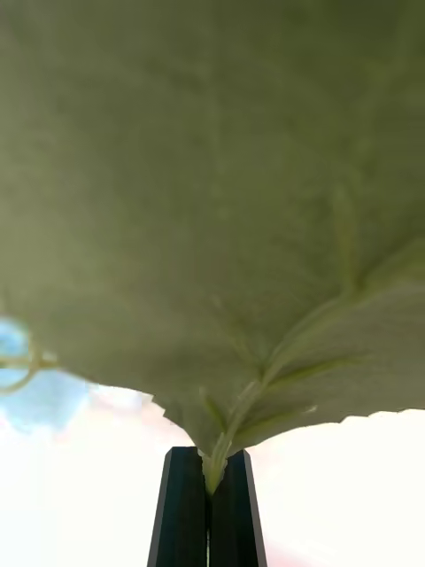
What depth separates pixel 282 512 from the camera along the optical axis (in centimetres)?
16.5

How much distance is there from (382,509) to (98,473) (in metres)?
0.141

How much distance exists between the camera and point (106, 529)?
15.5 centimetres

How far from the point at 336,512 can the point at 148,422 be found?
0.103 metres

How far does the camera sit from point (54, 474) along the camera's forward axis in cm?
15.3

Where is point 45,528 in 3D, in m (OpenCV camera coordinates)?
(-0.072, 0.107, 0.150)

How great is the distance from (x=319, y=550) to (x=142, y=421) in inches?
4.20

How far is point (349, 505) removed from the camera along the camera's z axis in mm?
170

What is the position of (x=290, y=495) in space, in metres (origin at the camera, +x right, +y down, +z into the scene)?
(0.039, 0.103, 0.167)

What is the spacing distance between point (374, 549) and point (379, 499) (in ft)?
0.078

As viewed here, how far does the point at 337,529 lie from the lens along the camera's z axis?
168 millimetres

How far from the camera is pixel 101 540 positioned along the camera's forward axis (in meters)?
0.154

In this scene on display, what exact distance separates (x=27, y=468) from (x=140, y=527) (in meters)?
0.057

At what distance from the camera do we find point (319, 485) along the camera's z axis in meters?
0.169

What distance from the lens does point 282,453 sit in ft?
0.550

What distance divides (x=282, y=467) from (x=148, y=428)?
0.223 feet

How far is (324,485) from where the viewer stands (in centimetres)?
16.9

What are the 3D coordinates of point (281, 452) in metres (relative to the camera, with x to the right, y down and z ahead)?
(0.034, 0.082, 0.168)
